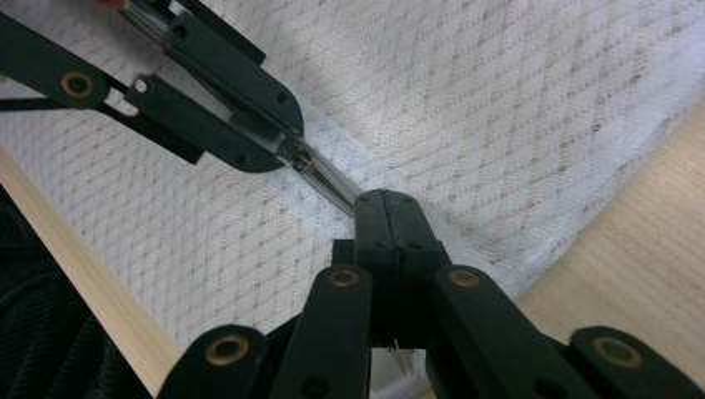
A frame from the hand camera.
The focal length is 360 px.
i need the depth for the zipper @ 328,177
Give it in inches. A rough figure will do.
4 inches
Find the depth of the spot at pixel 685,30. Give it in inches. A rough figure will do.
3 inches
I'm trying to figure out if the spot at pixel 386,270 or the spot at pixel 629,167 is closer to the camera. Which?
The spot at pixel 386,270
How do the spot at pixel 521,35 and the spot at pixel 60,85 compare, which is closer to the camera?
The spot at pixel 60,85
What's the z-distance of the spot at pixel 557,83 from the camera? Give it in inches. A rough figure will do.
4 inches
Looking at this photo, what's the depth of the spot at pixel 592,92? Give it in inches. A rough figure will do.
4 inches
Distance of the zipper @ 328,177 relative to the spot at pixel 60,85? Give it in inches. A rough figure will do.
3 inches
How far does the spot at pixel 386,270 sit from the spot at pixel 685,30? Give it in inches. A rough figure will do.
4 inches
